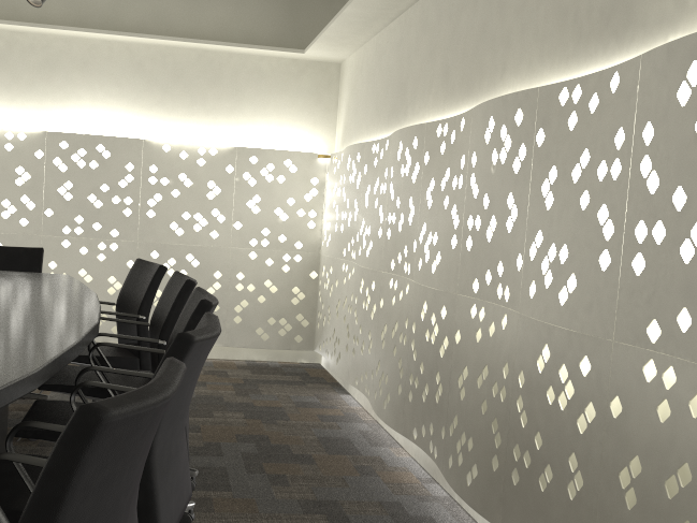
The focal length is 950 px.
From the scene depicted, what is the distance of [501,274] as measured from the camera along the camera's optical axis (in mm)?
3165

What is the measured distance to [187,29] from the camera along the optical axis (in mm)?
6194

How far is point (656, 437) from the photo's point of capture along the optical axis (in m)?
2.01

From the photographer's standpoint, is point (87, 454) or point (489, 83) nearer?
point (87, 454)

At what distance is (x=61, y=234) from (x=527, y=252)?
399 centimetres

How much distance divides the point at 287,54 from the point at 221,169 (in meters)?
0.85

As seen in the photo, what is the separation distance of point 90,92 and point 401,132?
2.68 meters

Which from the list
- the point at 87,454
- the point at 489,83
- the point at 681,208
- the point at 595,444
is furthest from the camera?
the point at 489,83

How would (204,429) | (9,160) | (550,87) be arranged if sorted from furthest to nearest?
1. (9,160)
2. (204,429)
3. (550,87)

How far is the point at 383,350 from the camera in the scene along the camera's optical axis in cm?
439

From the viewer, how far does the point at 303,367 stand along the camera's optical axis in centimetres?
624

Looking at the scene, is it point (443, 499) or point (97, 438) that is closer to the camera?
point (97, 438)

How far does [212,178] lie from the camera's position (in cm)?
614

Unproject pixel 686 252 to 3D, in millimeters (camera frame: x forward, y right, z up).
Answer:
(2068, 724, 17)

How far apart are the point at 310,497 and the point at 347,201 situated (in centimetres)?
246

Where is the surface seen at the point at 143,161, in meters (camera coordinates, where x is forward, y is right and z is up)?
(6.05, -1.30, 0.63)

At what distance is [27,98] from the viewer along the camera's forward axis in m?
6.03

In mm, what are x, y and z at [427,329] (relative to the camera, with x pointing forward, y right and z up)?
(3962, 330, -282)

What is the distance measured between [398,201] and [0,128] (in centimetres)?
279

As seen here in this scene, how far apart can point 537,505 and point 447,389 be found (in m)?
0.86

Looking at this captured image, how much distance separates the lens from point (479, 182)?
322 centimetres

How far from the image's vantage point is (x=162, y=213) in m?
6.08

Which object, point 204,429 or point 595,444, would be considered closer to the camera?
point 595,444
